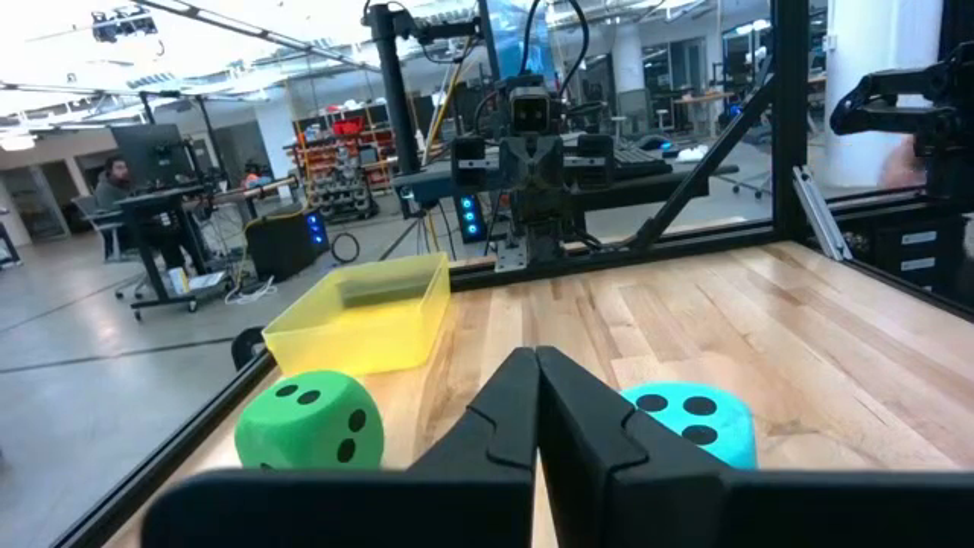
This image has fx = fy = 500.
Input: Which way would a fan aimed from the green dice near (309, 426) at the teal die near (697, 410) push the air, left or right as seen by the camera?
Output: right
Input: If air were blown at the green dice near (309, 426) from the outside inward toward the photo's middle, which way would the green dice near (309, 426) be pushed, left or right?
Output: right
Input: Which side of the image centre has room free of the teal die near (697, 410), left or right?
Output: left
